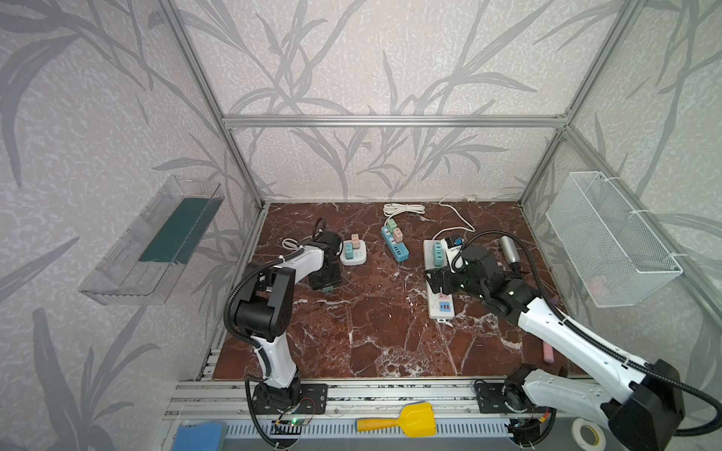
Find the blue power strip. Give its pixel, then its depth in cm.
(398, 250), 104.8 cm
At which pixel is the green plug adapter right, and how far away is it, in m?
(392, 225), 1.070 m
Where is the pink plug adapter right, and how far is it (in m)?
(398, 234), 1.038 m
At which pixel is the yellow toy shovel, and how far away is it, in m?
(416, 419), 0.716 m
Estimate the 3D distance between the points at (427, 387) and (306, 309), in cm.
44.5
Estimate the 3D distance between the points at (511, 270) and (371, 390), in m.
0.634
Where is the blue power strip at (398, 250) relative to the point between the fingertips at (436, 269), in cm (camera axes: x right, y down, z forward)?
-9.3, -3.2, 24.3
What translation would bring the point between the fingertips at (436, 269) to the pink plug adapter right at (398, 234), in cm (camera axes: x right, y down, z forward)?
-9.5, -9.4, 23.3
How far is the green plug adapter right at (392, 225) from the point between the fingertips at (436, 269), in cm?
31.7
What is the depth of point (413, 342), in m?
0.862
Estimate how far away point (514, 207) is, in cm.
123.9
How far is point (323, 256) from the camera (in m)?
0.727
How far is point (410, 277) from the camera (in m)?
1.005
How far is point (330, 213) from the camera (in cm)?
121.7
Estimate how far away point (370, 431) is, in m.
0.715
